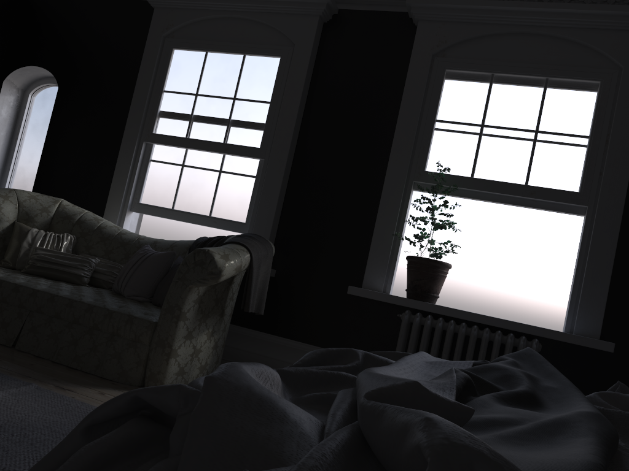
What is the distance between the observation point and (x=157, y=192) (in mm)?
5496

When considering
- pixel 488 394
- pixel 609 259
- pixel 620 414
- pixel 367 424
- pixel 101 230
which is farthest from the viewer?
pixel 101 230

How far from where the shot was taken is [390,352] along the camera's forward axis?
1973 mm

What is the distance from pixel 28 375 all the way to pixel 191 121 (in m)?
3.04

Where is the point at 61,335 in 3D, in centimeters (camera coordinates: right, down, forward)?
(-169, 60, 364)

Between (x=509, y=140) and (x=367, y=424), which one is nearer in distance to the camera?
(x=367, y=424)

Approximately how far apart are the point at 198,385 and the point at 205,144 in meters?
4.59

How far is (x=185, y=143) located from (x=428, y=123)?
7.76 ft

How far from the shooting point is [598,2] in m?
4.43

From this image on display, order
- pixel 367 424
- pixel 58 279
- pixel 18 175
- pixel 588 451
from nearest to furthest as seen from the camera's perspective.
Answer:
pixel 367 424
pixel 588 451
pixel 58 279
pixel 18 175

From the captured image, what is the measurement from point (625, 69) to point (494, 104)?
98 cm

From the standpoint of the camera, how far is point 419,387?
2.36 ft

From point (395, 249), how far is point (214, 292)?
1.68 metres

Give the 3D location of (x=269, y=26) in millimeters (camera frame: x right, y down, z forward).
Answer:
(-431, -2130, 5273)

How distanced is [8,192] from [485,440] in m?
4.96

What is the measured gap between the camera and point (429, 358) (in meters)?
1.89

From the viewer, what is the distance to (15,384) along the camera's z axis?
291cm

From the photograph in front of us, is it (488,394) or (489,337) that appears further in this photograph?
(489,337)

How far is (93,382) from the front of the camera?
3.30 meters

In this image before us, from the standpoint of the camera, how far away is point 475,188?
14.7 feet

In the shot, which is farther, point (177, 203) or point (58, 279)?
point (177, 203)

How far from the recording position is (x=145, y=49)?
563 cm

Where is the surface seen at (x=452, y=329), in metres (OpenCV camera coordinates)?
(1.05, 0.63, 4.13)
